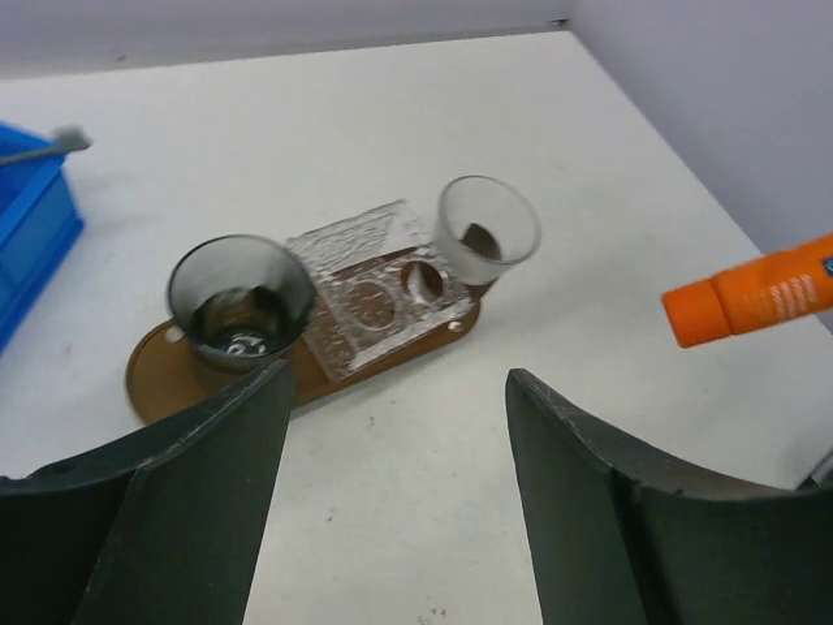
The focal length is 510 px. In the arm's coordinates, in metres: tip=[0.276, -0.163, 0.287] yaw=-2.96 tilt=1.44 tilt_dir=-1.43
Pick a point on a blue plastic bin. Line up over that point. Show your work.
Blue plastic bin: pixel (42, 224)
Spot straight below the gripper: (292, 526)
Offset right in the picture ≈ -0.211 m
Offset up in the picture ≈ 0.182 m
Picture right, in the arm's axes = (cos(yaw), sin(yaw)) = (cos(-2.96), sin(-2.96)) = (-0.984, -0.181)
Picture up, in the arm's axes = (-sin(yaw), cos(yaw)) = (0.181, -0.984)
Move = offset right × picture right + offset up × picture up = -0.211 × (-0.984, -0.181) + 0.182 × (0.181, -0.984) = (0.241, -0.141) m
Goal = tip + move = (0.276, -0.163) + (0.241, -0.141) = (0.517, -0.304) m
Distance to move = √(0.241² + (-0.141)²) = 0.279 m
Lined up before the move (within 0.02 m)? 0.279 ≥ 0.02, so no
